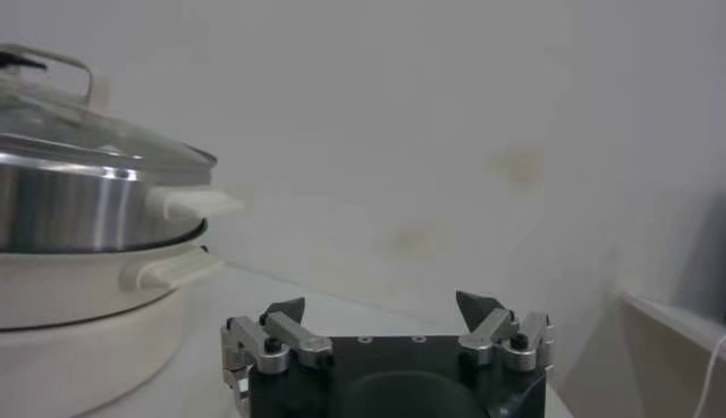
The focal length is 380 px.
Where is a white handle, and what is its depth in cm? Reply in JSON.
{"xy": [172, 202], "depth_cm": 28.8}
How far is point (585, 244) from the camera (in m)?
0.677
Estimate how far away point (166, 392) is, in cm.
35.7
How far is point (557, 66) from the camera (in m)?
0.639
